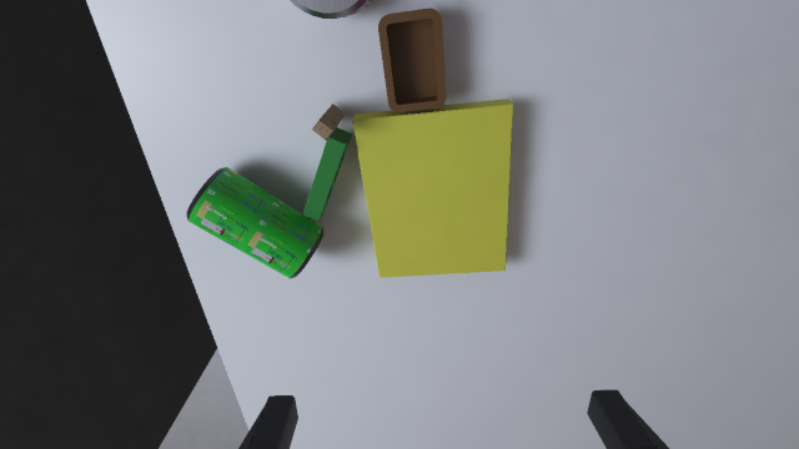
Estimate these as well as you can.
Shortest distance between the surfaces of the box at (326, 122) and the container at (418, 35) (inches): 1.8 inches
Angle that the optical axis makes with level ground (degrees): 59 degrees
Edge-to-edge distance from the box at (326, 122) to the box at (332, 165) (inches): 0.2 inches
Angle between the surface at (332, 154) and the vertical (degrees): 90 degrees
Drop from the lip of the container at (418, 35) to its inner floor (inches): 0.7 inches
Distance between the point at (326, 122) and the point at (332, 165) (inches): 2.0 inches
